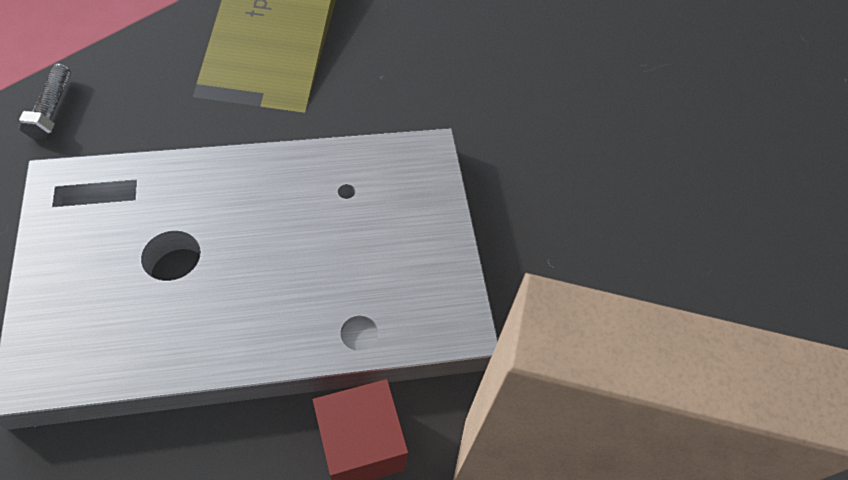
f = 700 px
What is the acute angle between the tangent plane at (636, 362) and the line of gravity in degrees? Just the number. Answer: 90
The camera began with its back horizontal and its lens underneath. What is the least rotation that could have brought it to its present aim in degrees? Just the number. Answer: 31
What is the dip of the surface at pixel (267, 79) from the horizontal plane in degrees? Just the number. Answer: 9
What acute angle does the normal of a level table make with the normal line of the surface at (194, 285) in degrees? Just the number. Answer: 0
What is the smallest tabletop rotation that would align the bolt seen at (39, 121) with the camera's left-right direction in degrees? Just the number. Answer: 86
